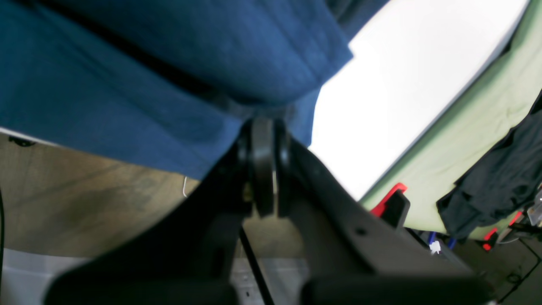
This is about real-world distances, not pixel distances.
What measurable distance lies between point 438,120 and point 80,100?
328 mm

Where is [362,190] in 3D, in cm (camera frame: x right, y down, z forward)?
(11.4, 4.8, 29.1)

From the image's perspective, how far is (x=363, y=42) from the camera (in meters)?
0.16

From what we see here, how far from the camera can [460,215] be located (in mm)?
517

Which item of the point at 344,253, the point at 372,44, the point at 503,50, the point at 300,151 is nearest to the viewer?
the point at 344,253

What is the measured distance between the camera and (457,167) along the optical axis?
38.6 cm

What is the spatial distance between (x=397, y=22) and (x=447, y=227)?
0.56 meters

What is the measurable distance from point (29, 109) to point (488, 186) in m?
0.69

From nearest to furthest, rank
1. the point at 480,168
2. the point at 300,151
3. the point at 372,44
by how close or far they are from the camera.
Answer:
the point at 300,151, the point at 372,44, the point at 480,168

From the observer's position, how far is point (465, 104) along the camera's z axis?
269mm

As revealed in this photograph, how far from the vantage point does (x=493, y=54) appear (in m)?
0.23

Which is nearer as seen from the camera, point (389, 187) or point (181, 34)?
point (181, 34)

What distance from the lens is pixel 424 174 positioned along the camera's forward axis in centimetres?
34.1

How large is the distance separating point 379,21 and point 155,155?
0.17m

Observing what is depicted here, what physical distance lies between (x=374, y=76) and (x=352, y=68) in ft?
0.08

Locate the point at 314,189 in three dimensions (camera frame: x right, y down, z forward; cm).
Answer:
(1.4, 1.2, 7.3)

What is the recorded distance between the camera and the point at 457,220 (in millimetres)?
528

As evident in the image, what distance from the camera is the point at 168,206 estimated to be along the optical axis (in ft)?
3.68

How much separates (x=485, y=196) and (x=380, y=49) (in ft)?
1.77

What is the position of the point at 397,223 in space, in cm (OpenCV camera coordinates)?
(16.4, 9.2, 30.2)

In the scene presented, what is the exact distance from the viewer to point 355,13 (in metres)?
0.15

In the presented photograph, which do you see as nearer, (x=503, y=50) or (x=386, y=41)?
(x=386, y=41)

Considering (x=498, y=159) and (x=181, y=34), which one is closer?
(x=181, y=34)
